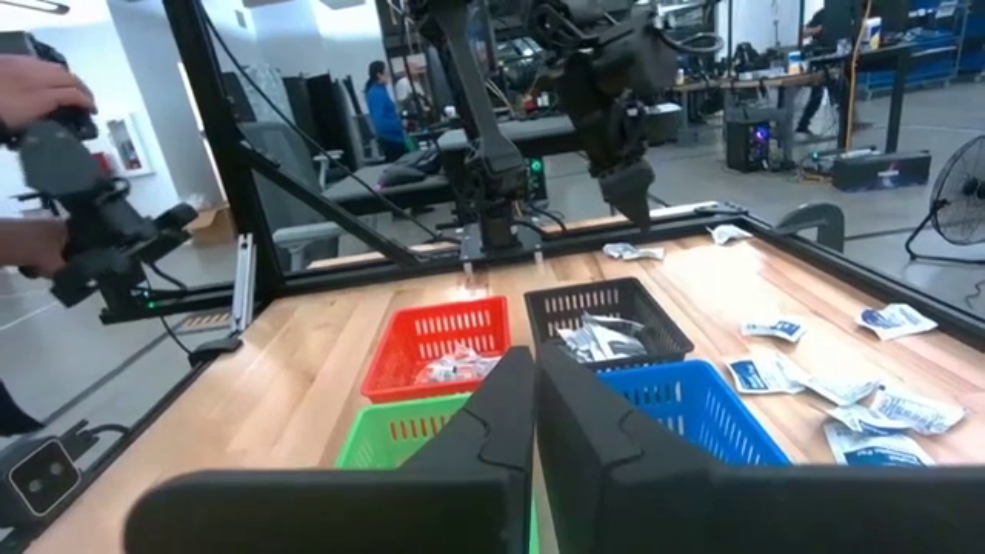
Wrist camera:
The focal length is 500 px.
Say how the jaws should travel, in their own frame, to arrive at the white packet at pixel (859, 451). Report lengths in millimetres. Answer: right 218 millimetres, down 152 millimetres, forward 154 millimetres
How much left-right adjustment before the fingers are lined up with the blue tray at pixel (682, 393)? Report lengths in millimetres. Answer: right 118 millimetres
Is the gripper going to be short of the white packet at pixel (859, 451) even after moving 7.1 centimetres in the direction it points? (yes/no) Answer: yes
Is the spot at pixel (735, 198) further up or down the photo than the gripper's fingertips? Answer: up
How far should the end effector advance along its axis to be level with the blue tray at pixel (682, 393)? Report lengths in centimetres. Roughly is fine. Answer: 19 centimetres
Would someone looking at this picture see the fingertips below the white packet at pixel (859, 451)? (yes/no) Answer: no
